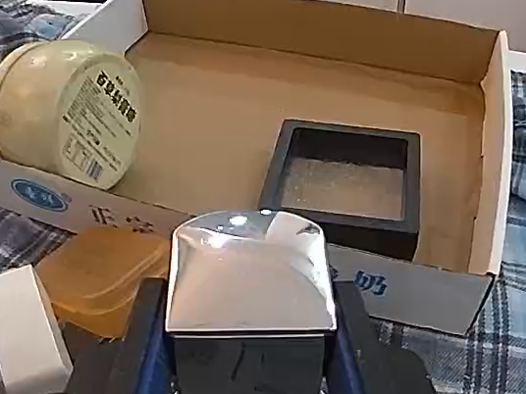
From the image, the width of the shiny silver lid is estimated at 3.0 cm.
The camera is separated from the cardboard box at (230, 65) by 37.3 cm.
